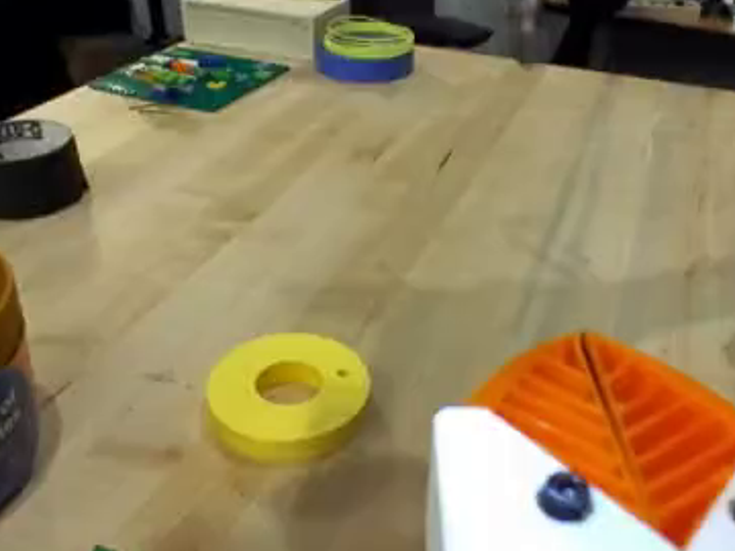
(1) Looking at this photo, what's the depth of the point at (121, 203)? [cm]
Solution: 61.3 centimetres.
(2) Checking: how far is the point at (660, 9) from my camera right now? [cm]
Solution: I'd estimate 179.8 centimetres.
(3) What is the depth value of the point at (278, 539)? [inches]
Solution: The depth is 13.2 inches.
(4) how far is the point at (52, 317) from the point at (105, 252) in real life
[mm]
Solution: Close to 82 millimetres.
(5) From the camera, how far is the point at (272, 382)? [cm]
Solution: 41.9 centimetres.
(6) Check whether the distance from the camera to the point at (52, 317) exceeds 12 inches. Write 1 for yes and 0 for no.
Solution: 1
